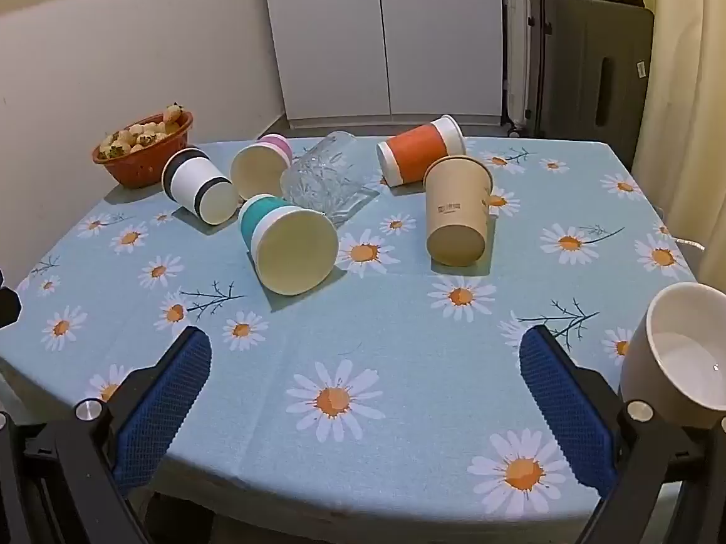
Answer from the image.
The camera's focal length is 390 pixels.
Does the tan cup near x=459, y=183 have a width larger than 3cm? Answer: Yes.
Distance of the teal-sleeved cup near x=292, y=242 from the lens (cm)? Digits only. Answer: 30.9
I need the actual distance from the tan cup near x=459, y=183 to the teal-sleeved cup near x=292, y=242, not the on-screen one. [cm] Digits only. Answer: 15.6
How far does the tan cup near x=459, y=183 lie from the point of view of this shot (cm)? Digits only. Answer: 33.8
